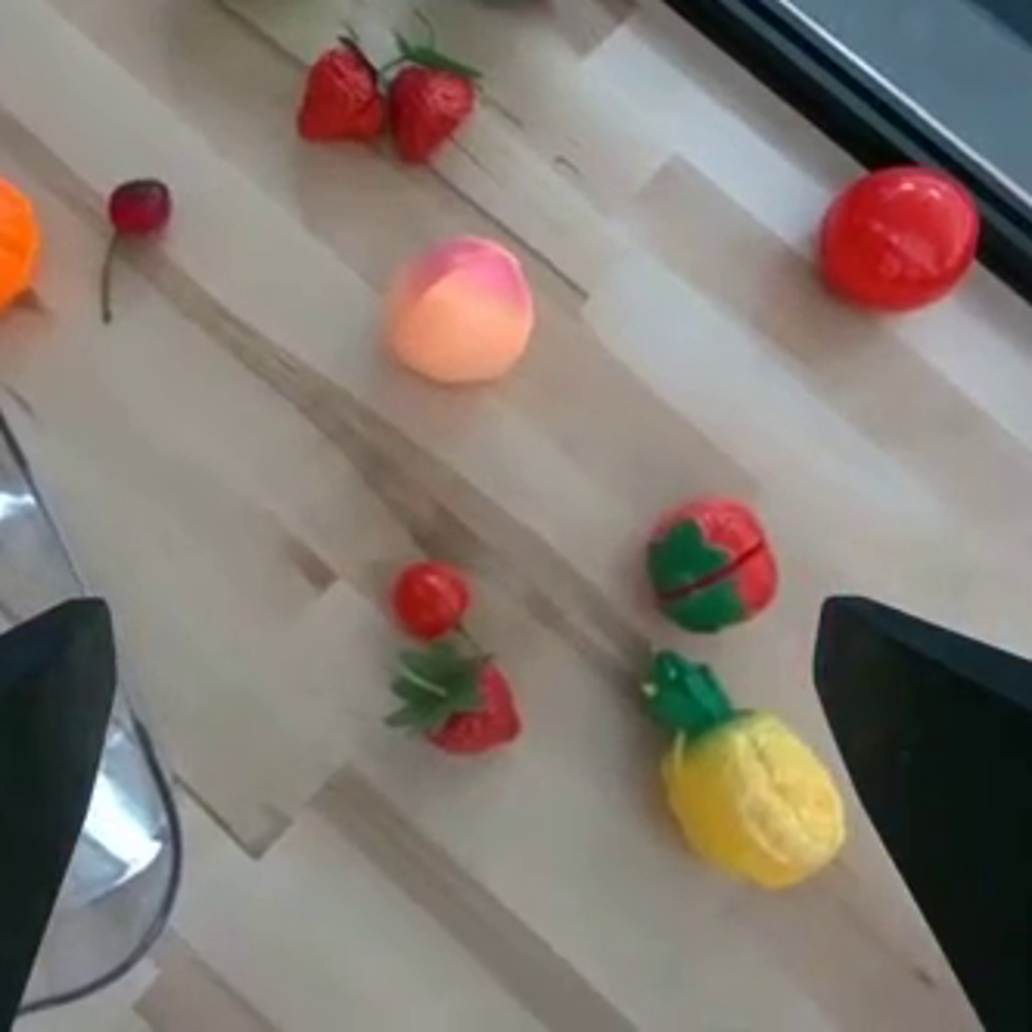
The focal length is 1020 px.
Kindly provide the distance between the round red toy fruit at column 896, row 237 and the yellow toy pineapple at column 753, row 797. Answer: Best guess: 0.209 m.
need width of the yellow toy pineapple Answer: Somewhere near 0.045 m.
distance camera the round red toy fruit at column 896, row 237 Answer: 0.371 m, roughly.
